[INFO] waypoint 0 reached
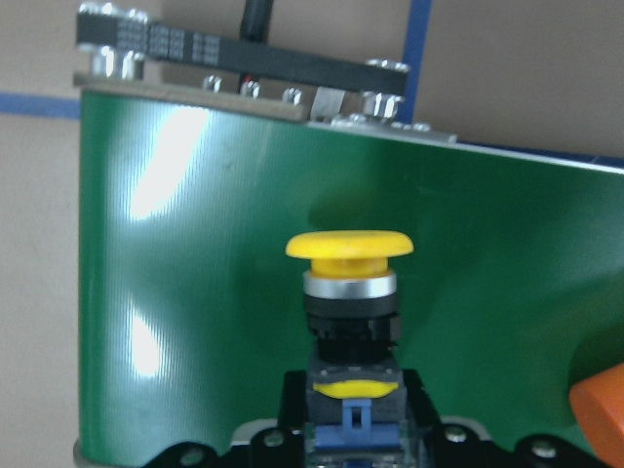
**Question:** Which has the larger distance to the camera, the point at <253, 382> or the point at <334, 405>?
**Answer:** the point at <253, 382>

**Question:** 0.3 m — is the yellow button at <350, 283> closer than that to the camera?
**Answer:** yes

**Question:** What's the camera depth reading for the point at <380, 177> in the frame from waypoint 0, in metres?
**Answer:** roughly 0.165 m

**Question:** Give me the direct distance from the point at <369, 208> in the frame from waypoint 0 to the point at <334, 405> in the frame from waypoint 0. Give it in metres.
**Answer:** roughly 0.072 m

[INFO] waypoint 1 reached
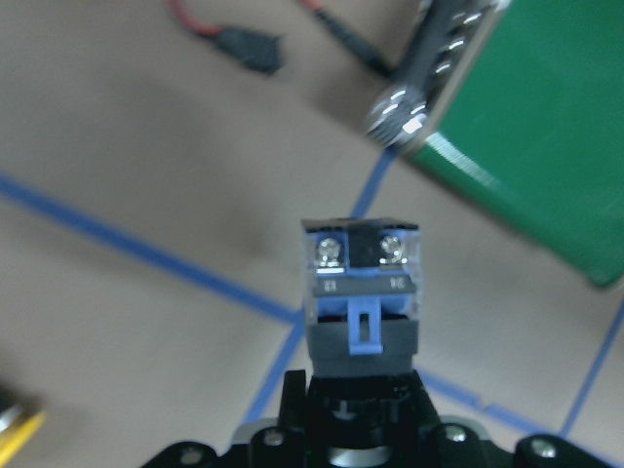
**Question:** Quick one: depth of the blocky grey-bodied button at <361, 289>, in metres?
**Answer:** roughly 0.119 m

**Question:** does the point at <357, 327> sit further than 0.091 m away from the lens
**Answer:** yes

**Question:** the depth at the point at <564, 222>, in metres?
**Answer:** roughly 0.249 m

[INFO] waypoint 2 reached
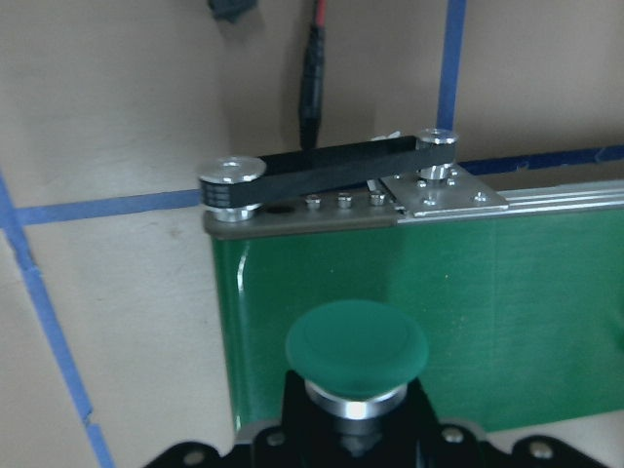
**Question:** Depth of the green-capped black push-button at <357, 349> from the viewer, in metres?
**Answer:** roughly 0.139 m

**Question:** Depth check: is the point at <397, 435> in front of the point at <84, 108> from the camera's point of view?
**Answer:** yes

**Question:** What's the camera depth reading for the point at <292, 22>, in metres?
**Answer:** roughly 0.218 m

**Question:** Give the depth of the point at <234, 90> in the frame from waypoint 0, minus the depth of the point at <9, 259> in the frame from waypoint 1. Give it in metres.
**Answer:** -0.078 m

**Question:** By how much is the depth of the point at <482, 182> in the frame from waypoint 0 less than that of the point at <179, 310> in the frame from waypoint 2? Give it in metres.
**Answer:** 0.116 m

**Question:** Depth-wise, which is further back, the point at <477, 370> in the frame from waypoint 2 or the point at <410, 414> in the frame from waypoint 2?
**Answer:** the point at <477, 370> in the frame from waypoint 2

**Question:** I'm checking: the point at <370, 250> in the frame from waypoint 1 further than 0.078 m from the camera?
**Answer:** yes

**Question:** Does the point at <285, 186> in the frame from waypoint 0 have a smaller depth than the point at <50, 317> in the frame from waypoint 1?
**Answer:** yes

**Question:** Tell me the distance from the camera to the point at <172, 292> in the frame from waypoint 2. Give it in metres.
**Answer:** roughly 0.277 m

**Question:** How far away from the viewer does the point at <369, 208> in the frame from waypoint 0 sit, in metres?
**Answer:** roughly 0.168 m

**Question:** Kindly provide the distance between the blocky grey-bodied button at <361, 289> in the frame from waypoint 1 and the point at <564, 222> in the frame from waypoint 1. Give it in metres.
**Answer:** roughly 0.182 m

